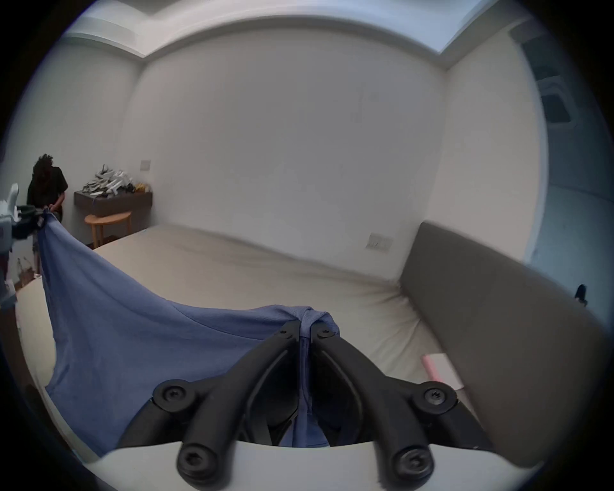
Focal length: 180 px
[request] What's the camera depth reading for the point at [348, 229]?
[reply] approx. 1.23 meters
[request] Need depth of the point at [342, 265] from the camera.
[reply] approx. 1.30 meters
[request] How far is the point at [153, 217] from where the picture was taken?
[reply] approx. 1.34 meters
[request] For this image, determine the depth of the point at [200, 217].
[reply] approx. 1.29 meters
[request] Camera distance of the point at [167, 138]?
[reply] approx. 1.11 meters
[request] If you measured straight from the point at [153, 217] to the point at [200, 217] with a ruler, what would you get?
[reply] approx. 0.64 meters
